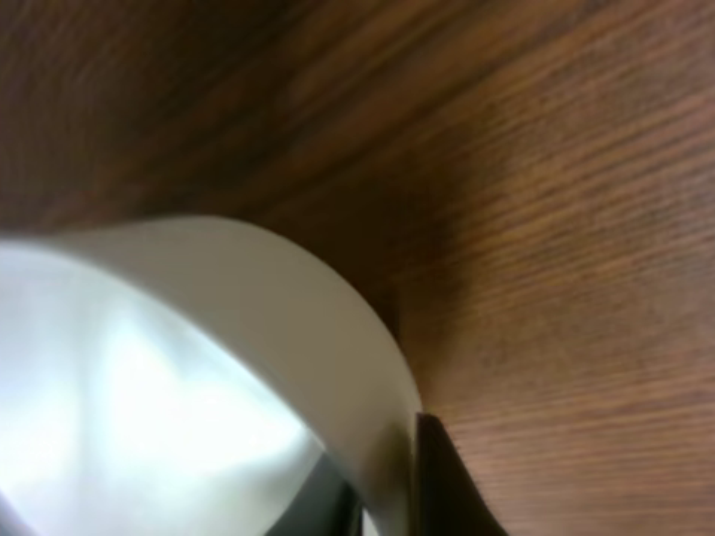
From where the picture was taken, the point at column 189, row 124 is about 4.5 inches away.
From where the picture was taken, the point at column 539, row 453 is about 4.4 inches away.
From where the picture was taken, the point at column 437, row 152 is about 3.6 inches away.
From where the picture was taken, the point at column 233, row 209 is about 4.7 inches away.
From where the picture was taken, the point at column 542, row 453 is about 4.4 inches away.
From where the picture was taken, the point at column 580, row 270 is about 3.5 inches away.
